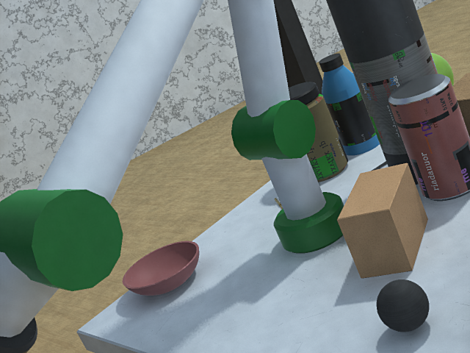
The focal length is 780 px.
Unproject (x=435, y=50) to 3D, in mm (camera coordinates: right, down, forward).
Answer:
(1002, -628, 3882)

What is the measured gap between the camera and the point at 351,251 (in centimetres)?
74.1

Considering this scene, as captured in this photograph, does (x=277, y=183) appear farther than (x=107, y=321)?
No

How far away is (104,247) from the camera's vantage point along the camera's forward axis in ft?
1.58

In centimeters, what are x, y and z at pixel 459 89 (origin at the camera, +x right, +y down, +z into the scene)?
(27.9, -10.8, 96.6)

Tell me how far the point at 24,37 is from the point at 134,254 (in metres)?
1.59

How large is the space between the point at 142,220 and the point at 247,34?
2.62 m

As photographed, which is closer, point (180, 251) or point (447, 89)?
point (447, 89)

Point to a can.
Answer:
(433, 135)

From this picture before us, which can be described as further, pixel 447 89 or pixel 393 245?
pixel 447 89

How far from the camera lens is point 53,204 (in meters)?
0.46

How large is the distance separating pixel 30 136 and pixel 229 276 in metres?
3.46

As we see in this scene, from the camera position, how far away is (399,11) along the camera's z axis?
2.702ft

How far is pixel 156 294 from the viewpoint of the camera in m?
0.89

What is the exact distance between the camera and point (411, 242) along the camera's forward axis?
0.74 metres

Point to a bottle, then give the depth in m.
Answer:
[346, 107], 1.023 m

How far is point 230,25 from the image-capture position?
14.498 feet

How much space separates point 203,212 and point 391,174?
2.40m

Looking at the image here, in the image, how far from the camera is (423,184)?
32.78 inches
